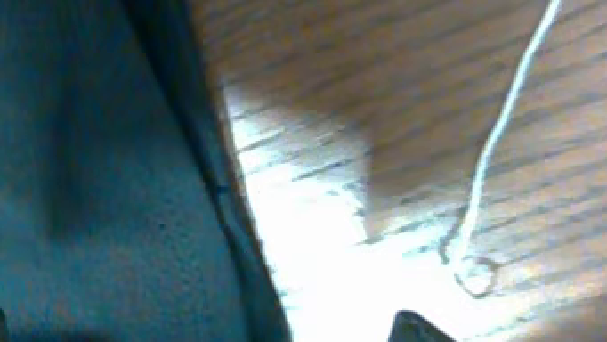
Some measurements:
Operator: How far is the spot at (561, 303) from me, looking through this camera?
Robot: Estimated at 11.9cm.
Operator: How far is the spot at (292, 284) from me, looking through this camera?
Robot: About 11.8cm.
Operator: distance camera the spot at (314, 66)
Robot: 10.1cm from the camera.
Operator: For this image, determine the depth of the spot at (531, 212).
Robot: Close to 11.2cm.
Operator: How far into the scene is the spot at (178, 122), counting from the camera?
Robot: About 10.3cm from the camera.
